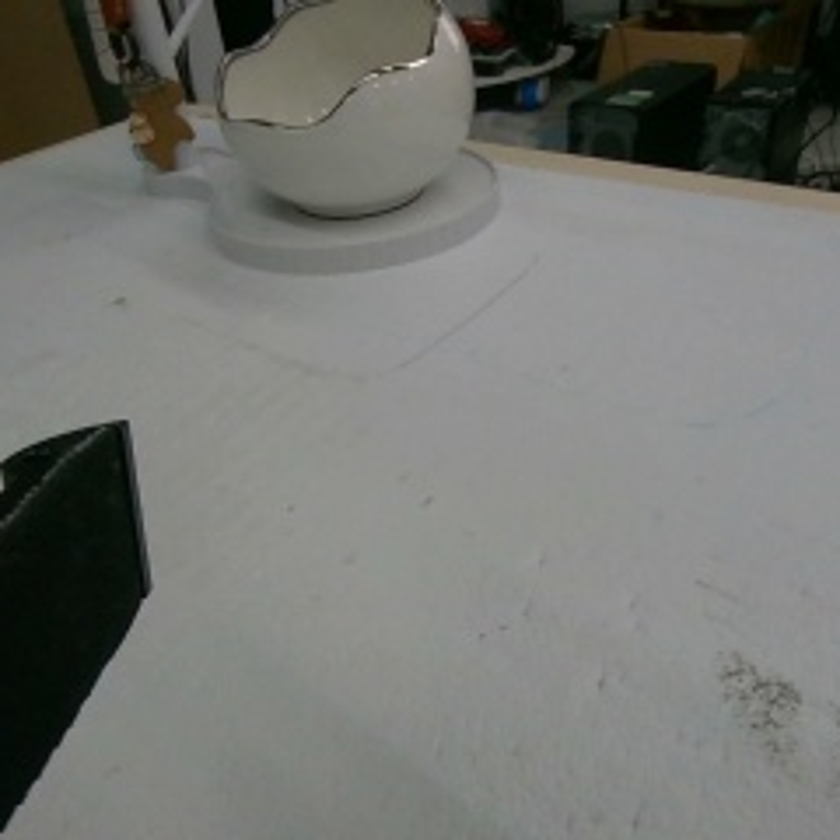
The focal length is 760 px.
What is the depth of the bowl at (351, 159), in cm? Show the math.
Physical span ~ 12.9 cm
Edge pixels: (218, 108), (470, 108)
Apparent span = 470 - 218 = 252 px
Depth = focal length * physical span / apparent span = 760 * 12.9 / 252 = 38.9 cm
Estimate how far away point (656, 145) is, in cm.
162.3
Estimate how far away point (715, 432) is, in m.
0.254
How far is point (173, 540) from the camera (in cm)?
23.8
